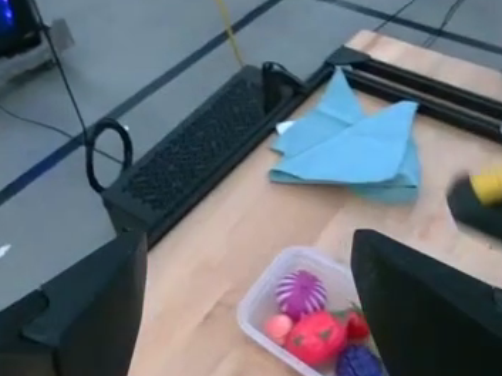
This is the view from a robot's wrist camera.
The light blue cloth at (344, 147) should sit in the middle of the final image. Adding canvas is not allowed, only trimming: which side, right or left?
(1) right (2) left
2
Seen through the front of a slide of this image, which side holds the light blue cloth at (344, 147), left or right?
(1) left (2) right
2
